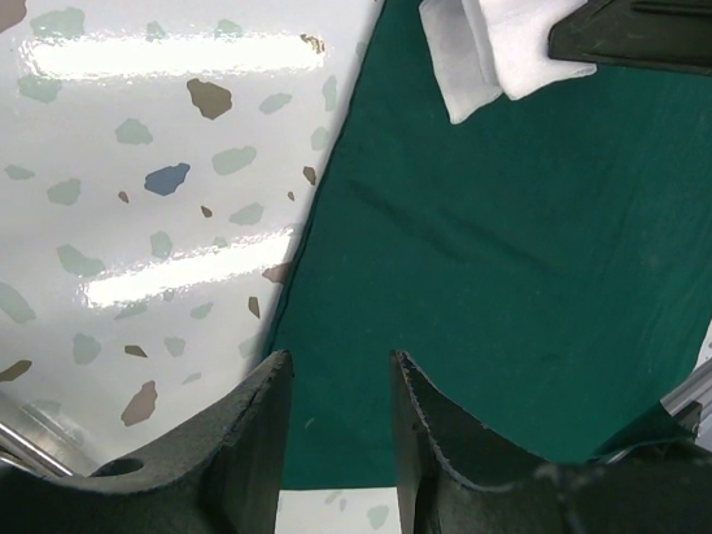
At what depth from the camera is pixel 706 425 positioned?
0.704m

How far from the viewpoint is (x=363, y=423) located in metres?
0.311

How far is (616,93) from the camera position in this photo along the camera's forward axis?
0.375 metres

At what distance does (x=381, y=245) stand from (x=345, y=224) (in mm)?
29

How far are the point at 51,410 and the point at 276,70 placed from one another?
17.4 centimetres

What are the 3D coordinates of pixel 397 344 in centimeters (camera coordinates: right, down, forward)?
(2.6, 4.8, 31.0)

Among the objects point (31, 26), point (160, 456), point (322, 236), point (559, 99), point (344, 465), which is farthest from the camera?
point (559, 99)

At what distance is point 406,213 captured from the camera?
0.287 meters

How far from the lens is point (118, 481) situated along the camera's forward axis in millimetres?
61

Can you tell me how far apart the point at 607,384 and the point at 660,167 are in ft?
0.699

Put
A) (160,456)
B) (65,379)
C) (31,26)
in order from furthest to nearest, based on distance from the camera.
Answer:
(65,379), (31,26), (160,456)

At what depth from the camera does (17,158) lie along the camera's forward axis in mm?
182

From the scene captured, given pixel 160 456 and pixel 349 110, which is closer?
pixel 160 456

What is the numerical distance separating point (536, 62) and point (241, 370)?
0.202 meters

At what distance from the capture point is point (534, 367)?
40.7cm

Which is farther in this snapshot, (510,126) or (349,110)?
(510,126)

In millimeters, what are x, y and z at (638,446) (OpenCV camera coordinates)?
(333, 211, 578)

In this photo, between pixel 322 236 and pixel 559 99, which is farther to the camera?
pixel 559 99

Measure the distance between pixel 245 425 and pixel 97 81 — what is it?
160 mm

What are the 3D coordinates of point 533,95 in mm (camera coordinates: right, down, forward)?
(115, -111, 323)

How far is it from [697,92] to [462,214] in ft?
0.995

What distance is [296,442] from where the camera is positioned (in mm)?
282

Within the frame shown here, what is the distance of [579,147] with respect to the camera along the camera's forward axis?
0.365 meters
